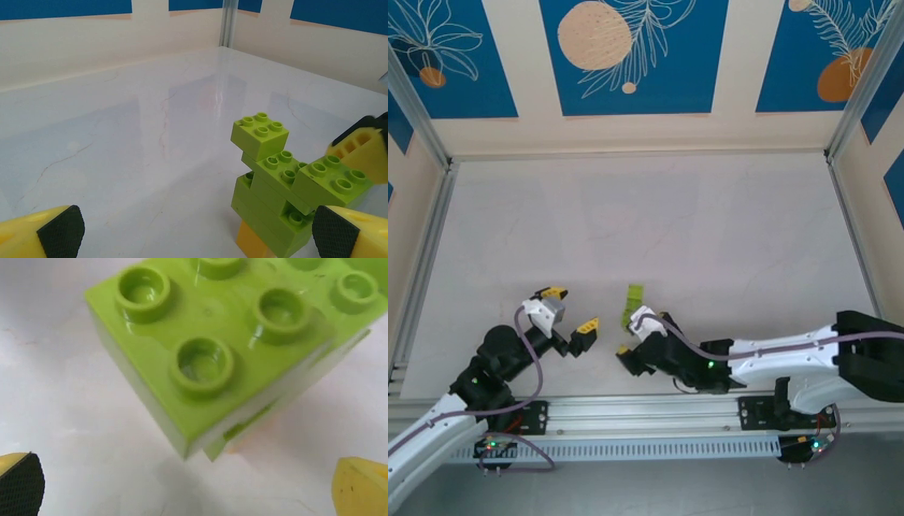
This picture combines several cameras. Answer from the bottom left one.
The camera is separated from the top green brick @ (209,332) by 5.8 centimetres.
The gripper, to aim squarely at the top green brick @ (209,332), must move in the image up.
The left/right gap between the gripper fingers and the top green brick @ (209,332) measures 0.4 centimetres to the right.
